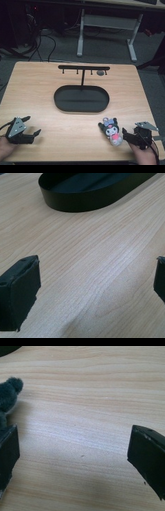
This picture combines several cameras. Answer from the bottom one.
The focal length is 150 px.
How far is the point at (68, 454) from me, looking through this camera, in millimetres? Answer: ~133 mm
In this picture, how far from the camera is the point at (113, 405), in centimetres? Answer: ~16.3 cm
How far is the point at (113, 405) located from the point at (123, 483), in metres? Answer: ~0.078 m
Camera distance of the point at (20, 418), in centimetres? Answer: ~14.3 cm
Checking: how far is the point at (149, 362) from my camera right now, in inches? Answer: ~7.9 in
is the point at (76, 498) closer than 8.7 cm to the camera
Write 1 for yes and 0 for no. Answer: 0
